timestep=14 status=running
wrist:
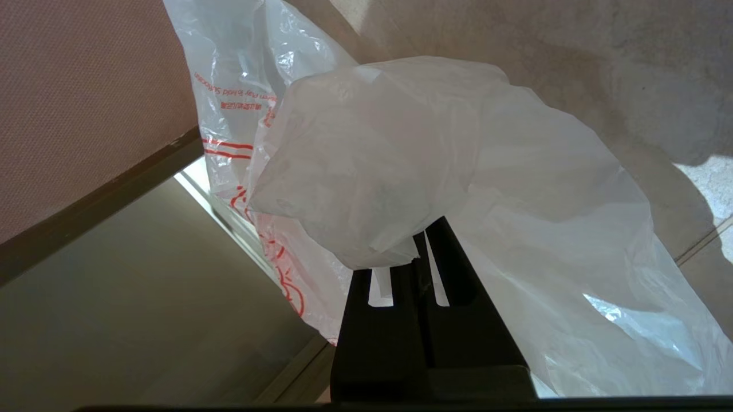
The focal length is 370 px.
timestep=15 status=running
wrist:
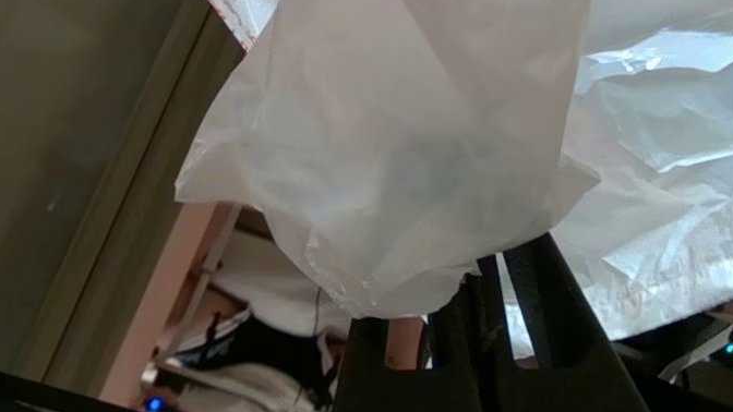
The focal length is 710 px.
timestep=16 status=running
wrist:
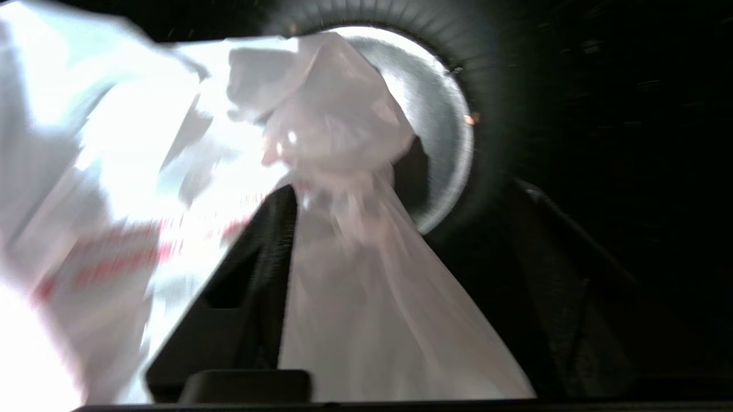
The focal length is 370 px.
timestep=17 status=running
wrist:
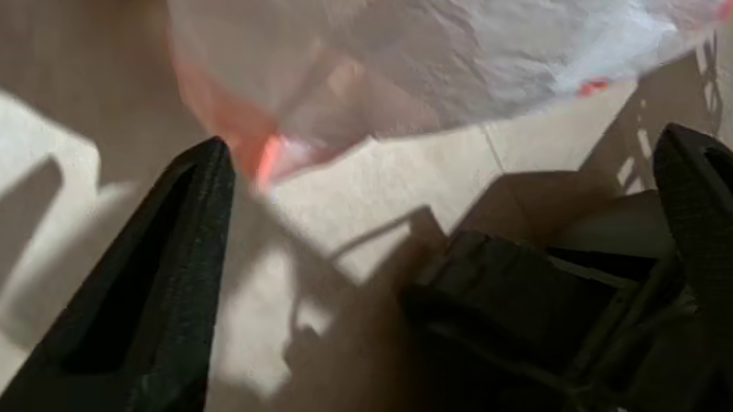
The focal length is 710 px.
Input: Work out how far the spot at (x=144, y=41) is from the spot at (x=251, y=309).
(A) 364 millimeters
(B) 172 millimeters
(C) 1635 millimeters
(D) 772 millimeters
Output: (B) 172 millimeters
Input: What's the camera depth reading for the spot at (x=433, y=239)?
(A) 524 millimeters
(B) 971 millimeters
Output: (A) 524 millimeters
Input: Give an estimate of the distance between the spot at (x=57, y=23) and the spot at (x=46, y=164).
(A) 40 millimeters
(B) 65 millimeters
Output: (B) 65 millimeters
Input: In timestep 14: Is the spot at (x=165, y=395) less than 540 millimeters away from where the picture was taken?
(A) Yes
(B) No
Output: (B) No
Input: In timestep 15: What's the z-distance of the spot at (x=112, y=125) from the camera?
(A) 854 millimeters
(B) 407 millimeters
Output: (A) 854 millimeters
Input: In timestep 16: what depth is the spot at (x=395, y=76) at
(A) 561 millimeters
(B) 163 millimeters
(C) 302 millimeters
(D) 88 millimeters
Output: (C) 302 millimeters
